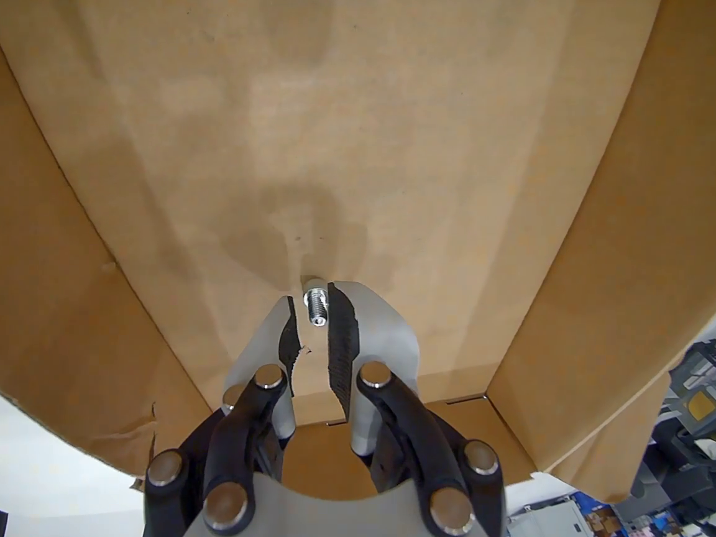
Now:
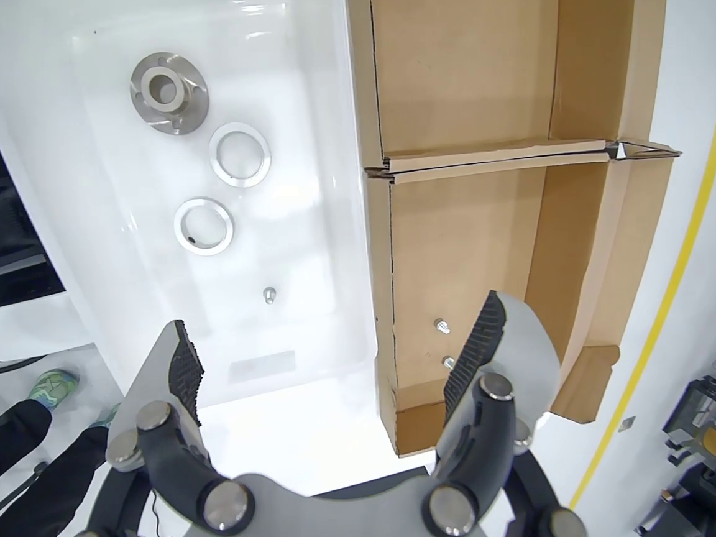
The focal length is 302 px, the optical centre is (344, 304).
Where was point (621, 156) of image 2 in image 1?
out of view
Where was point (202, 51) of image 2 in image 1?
out of view
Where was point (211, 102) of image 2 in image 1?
out of view
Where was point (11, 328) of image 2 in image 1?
out of view
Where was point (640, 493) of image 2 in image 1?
hidden
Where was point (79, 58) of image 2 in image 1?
out of view
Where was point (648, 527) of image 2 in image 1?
hidden
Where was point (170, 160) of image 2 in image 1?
out of view
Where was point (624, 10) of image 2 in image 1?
out of view
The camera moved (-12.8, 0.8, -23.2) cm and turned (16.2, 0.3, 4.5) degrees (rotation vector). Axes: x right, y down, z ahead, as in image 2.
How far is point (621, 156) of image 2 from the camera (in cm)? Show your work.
Same point in image 1: out of view, so can't triangulate
Estimated depth ≈ 25.0 cm
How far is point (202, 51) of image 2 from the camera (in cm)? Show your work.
Same point in image 1: out of view, so can't triangulate
Estimated depth ≈ 21.8 cm
